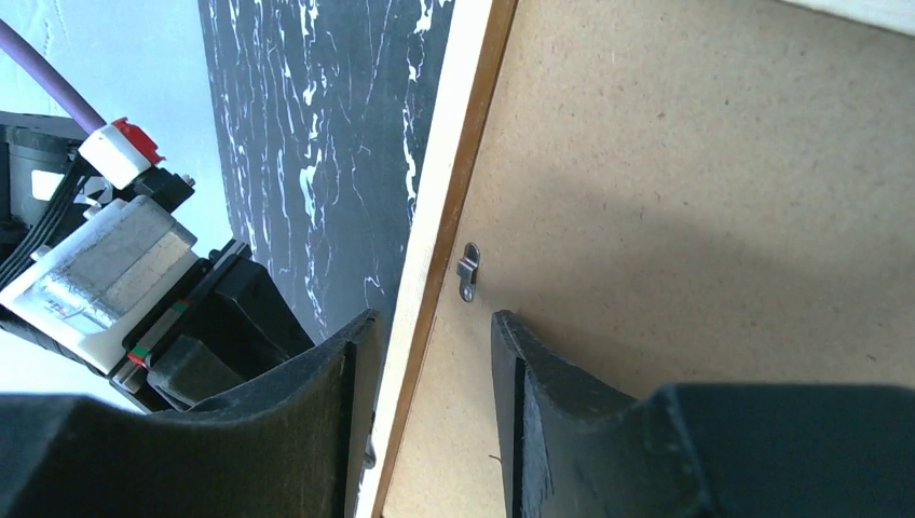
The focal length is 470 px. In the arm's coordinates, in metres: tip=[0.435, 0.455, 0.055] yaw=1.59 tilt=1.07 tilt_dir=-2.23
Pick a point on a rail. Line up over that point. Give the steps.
Rail: at (442, 216)
Spot straight below the gripper: (488, 303)
Offset right in the image ≈ -0.018 m
Offset up in the image ≈ 0.029 m
Image right, in the arm's axes = (cos(yaw), sin(yaw)) = (cos(1.59), sin(1.59)) = (-0.019, 1.000)
Image up, in the arm's axes = (-sin(yaw), cos(yaw)) = (-1.000, -0.019)
Move = offset right × image right + offset up × image up = -0.018 × (-0.019, 1.000) + 0.029 × (-1.000, -0.019) = (-0.029, -0.019) m
New position = tip + move = (0.435, 0.455) + (-0.029, -0.019) = (0.406, 0.436) m
Length of the move = √((-0.029)² + (-0.019)²) = 0.035 m
Lined up before moving (within 0.02 m)? 0.035 ≥ 0.02, so no
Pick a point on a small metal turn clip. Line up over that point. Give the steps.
Small metal turn clip: at (466, 271)
Spot straight below the gripper: (488, 303)
Offset right in the image ≈ -0.010 m
Offset up in the image ≈ 0.010 m
Image right, in the arm's axes = (cos(yaw), sin(yaw)) = (cos(1.59), sin(1.59)) = (-0.019, 1.000)
Image up, in the arm's axes = (-sin(yaw), cos(yaw)) = (-1.000, -0.019)
Move = offset right × image right + offset up × image up = -0.010 × (-0.019, 1.000) + 0.010 × (-1.000, -0.019) = (-0.010, -0.010) m
New position = tip + move = (0.435, 0.455) + (-0.010, -0.010) = (0.425, 0.445) m
Length of the move = √((-0.010)² + (-0.010)²) = 0.014 m
Lined up before moving (within 0.02 m)? 0.014 < 0.02, so yes
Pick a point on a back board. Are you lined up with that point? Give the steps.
Back board: at (702, 216)
Spot straight below the gripper: (488, 303)
Offset right in the image ≈ 0.068 m
Offset up in the image ≈ 0.042 m
Image right, in the arm's axes = (cos(yaw), sin(yaw)) = (cos(1.59), sin(1.59)) = (-0.019, 1.000)
Image up, in the arm's axes = (-sin(yaw), cos(yaw)) = (-1.000, -0.019)
Move = offset right × image right + offset up × image up = 0.068 × (-0.019, 1.000) + 0.042 × (-1.000, -0.019) = (-0.043, 0.067) m
New position = tip + move = (0.435, 0.455) + (-0.043, 0.067) = (0.392, 0.522) m
Length of the move = √((-0.043)² + 0.067²) = 0.080 m
Lined up (within 0.02 m)? 0.080 ≥ 0.02, so no
